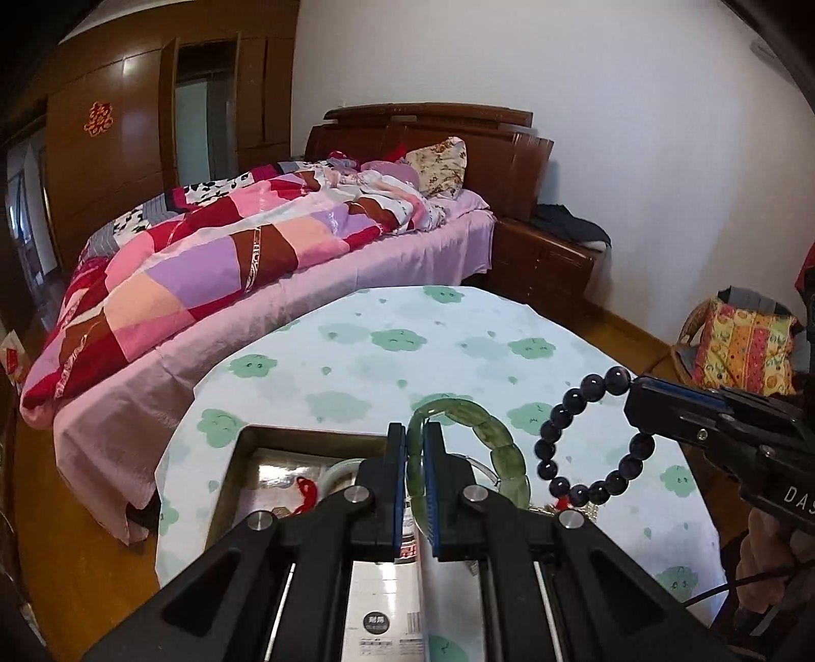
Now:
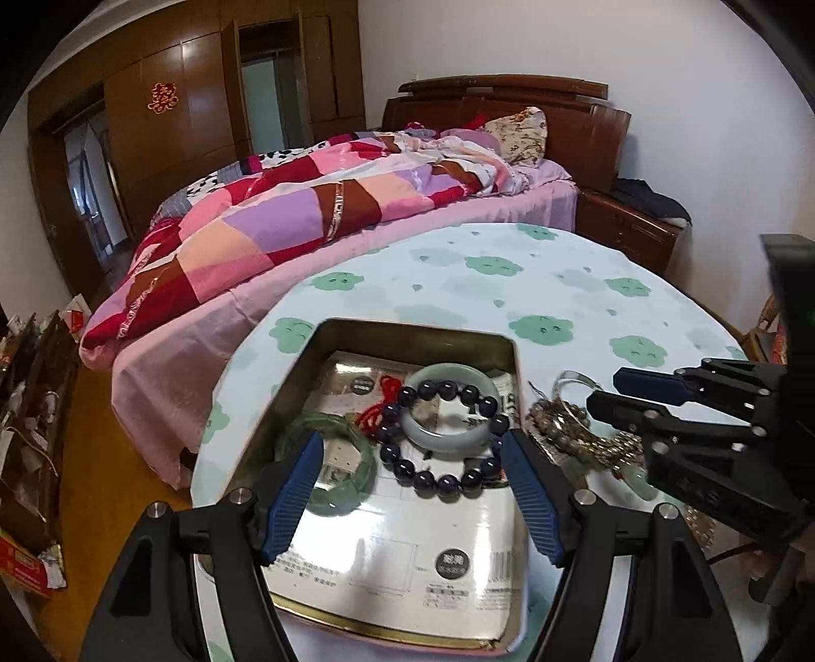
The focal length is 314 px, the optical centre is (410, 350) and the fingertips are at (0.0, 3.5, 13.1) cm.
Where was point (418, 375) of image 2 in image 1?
[332, 470]
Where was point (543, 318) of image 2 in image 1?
[444, 396]
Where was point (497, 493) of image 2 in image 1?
[406, 567]
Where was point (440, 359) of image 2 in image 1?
[349, 454]
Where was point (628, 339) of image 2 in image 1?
[527, 408]
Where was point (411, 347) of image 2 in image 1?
[321, 446]
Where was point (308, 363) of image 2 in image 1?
[235, 468]
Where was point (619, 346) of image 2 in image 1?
[517, 416]
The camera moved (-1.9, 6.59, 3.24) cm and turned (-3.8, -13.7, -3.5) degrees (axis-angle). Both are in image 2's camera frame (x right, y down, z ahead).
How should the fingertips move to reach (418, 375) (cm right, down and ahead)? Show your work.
Match in image 1: (332, 470)
Lens distortion: too large to triangulate
Depth ≈ 22.9 cm
Right of the camera = (x - centre x) × depth / focal length = (418 - 410) × 22.9 / 314 = 0.6 cm
Down from the camera = (y - centre y) × depth / focal length = (375 - 350) × 22.9 / 314 = 1.8 cm
Offset = (right, down, depth) - fingertips = (0.6, 1.8, 22.9) - (0.0, 3.5, 13.1) = (0.6, -1.7, 9.8) cm
Would closing now pinch that exact spot? no
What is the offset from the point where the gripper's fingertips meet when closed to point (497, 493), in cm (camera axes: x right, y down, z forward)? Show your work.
Match in image 1: (406, 567)
Lens distortion: too large to triangulate
Depth ≈ 17.3 cm
Right of the camera ≈ 5.3 cm
Down from the camera ≈ 8.7 cm
Offset = (right, down, depth) - fingertips = (5.3, 8.7, 17.3) - (0.0, 3.5, 13.1) = (5.3, 5.2, 4.2) cm
Would closing now pinch that exact spot? no
